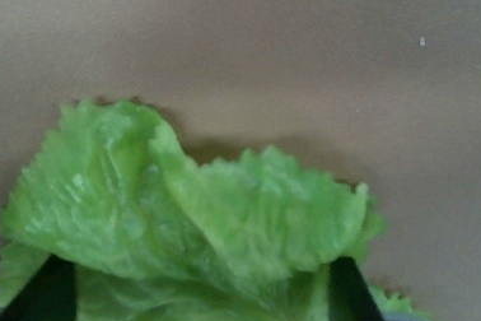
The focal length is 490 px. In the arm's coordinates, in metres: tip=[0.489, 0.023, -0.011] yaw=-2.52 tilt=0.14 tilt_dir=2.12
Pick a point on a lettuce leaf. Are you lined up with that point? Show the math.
Lettuce leaf: at (201, 260)
Going straight down, the gripper lands at: (205, 273)
Gap right in the picture: about 0.001 m
Gap up in the picture: about 0.017 m
Picture right, in the arm's axes = (cos(yaw), sin(yaw)) = (cos(-2.52), sin(-2.52)) = (-0.813, -0.582)
Picture up, in the arm's axes = (-sin(yaw), cos(yaw)) = (0.582, -0.813)
Move = gap right * picture right + gap up * picture up = 0.001 * (-0.813, -0.582) + 0.017 * (0.582, -0.813) = (0.009, -0.014) m
New position = tip + move = (0.489, 0.023) + (0.009, -0.014) = (0.498, 0.009) m
Length of the move = sqrt(0.009^2 + (-0.014)^2) = 0.017 m
Lined up (within 0.02 m)? 0.017 < 0.02, so yes
